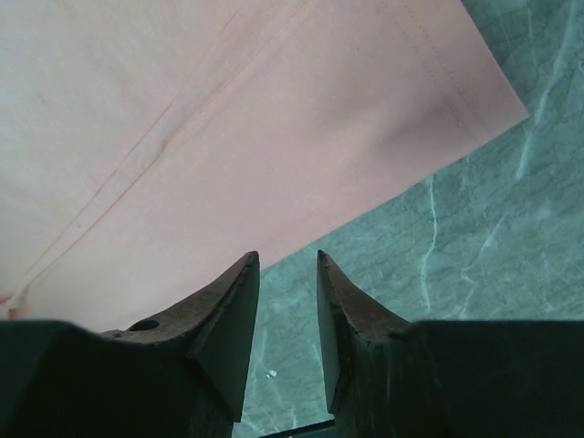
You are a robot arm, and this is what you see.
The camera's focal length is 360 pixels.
- Is the pink cloth at (185, 136) sitting left or right of the fingertips?
- Left.
- What's the along-axis gap between the gripper tips and the pink cloth at (185, 136) (millimetres)? Roughly is fine.
- Roughly 95 mm.
